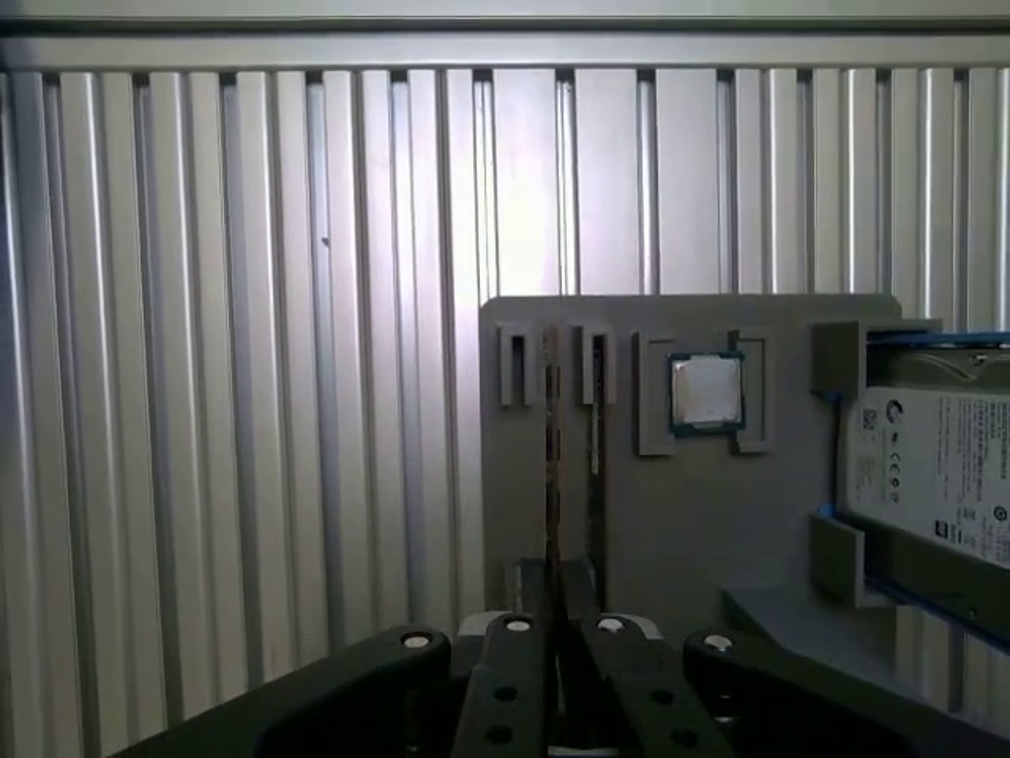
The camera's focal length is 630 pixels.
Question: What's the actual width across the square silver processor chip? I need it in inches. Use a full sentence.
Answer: The square silver processor chip is roughly 1.3 inches across.

